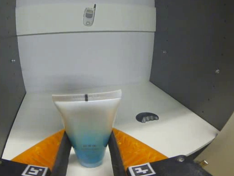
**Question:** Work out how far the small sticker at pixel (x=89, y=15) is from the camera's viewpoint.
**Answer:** 28.1 cm

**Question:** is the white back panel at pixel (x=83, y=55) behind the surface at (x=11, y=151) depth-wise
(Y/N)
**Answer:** Y

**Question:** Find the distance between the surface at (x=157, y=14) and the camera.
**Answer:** 32.1 cm

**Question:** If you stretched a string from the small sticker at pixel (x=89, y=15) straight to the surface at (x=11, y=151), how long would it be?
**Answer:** 32.8 cm

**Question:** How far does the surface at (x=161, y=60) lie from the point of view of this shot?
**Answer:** 35.6 cm

